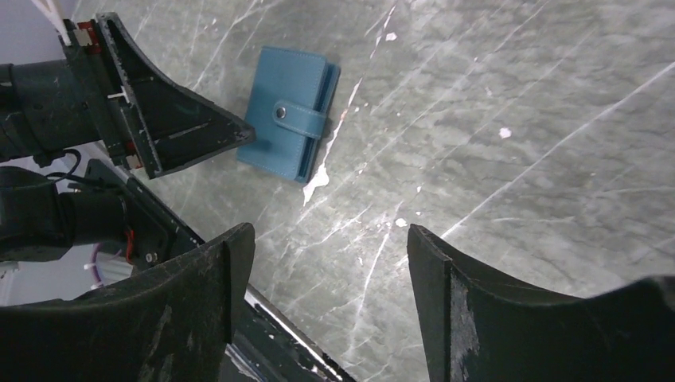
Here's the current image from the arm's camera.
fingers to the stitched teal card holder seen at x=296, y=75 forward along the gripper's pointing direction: 0.172 meters
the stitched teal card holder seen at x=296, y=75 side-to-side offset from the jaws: 0.034 meters to the left
